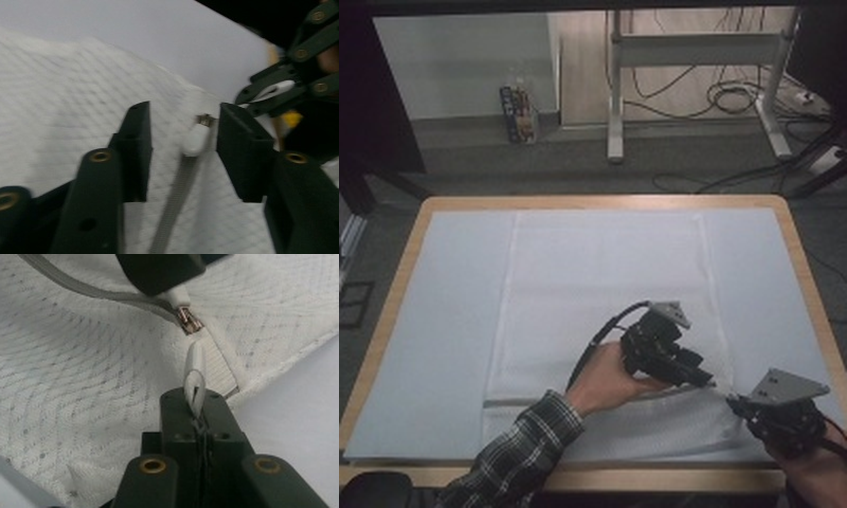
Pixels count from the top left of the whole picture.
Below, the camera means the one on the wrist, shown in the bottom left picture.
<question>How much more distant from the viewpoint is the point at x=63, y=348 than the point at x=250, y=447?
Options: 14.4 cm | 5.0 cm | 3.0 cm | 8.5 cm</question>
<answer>8.5 cm</answer>
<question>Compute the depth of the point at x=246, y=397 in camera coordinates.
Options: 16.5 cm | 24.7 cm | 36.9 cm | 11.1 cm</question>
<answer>16.5 cm</answer>
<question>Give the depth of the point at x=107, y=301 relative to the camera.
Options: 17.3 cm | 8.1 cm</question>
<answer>17.3 cm</answer>
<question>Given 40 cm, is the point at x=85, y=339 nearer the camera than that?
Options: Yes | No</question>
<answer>Yes</answer>
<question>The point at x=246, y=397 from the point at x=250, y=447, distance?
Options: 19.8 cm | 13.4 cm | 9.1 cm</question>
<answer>9.1 cm</answer>
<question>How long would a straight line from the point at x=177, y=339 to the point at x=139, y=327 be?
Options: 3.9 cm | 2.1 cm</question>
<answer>2.1 cm</answer>
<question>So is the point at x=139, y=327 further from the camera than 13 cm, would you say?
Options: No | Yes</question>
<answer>Yes</answer>
